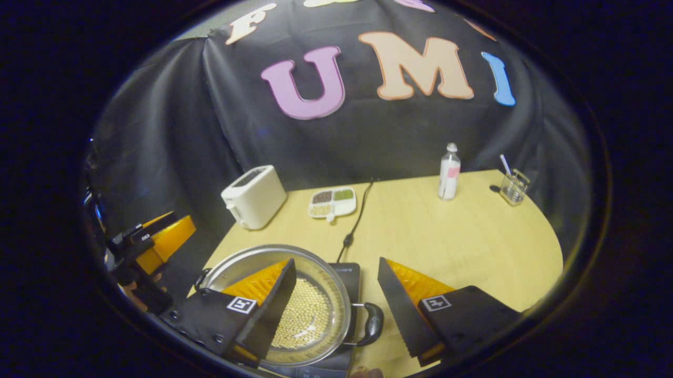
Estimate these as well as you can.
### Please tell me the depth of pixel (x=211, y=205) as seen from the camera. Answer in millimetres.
547

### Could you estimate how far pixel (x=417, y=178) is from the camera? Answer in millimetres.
620

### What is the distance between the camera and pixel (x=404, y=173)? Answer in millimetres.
640

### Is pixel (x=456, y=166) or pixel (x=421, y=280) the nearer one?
pixel (x=421, y=280)

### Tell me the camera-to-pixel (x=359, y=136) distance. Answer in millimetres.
574

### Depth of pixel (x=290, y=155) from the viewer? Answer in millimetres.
650

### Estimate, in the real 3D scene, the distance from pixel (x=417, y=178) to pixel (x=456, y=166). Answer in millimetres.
224

